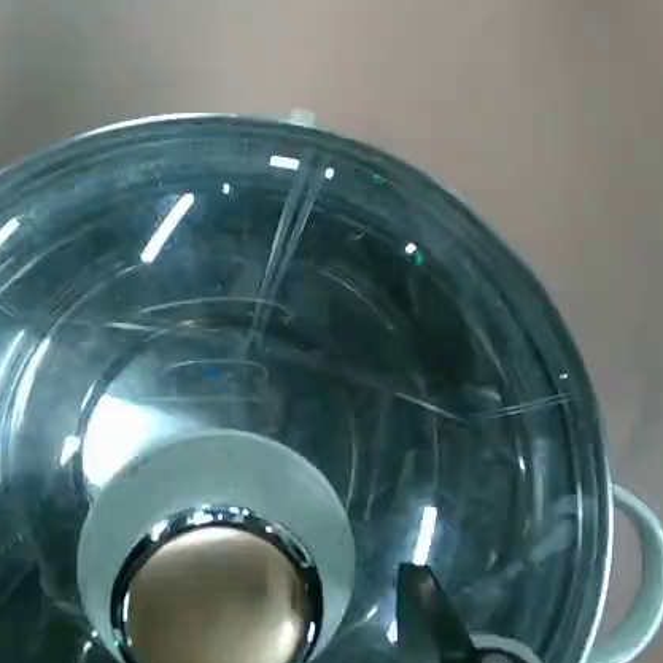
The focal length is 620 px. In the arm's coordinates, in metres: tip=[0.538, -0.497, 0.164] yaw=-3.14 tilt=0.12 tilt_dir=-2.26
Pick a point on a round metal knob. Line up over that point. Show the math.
Round metal knob: pixel (217, 606)
Where the gripper would land: (222, 576)
Gap right in the image ~ -0.002 m
Gap up in the image ~ 0.005 m (measured parallel to the ground, though from here the point appears below the landing spot)
Image right, in the arm's axes = (cos(yaw), sin(yaw)) = (cos(-3.14), sin(-3.14)) = (-1.000, -0.002)
Image up, in the arm's axes = (-sin(yaw), cos(yaw)) = (0.002, -1.000)
Move = gap right * image right + gap up * image up = -0.002 * (-1.000, -0.002) + 0.005 * (0.002, -1.000) = (0.002, -0.005) m
New position = tip + move = (0.538, -0.497) + (0.002, -0.005) = (0.540, -0.502) m
Length of the move = sqrt(0.002**2 + (-0.005)**2) = 0.005 m
Lined up before moving (within 0.02 m)? 0.005 < 0.02, so yes
